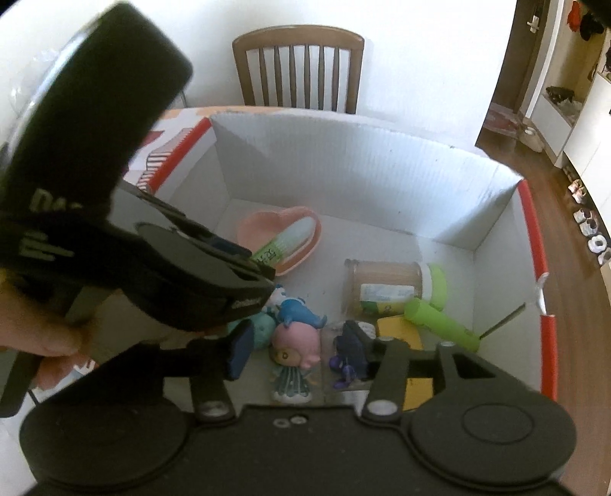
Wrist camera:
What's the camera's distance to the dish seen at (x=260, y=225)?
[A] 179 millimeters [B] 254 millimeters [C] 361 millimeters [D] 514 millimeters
B
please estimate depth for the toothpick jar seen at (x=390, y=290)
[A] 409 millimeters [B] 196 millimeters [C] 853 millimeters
B
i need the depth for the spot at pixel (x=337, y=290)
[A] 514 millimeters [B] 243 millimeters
B
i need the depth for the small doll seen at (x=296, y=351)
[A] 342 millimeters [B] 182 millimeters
B
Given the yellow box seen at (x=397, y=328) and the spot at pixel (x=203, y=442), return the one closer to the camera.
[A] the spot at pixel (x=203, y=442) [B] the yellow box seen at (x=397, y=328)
A
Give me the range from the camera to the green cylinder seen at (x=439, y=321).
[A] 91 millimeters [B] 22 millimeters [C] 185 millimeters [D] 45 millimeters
C
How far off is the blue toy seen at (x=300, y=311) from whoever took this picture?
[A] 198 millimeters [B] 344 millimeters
A
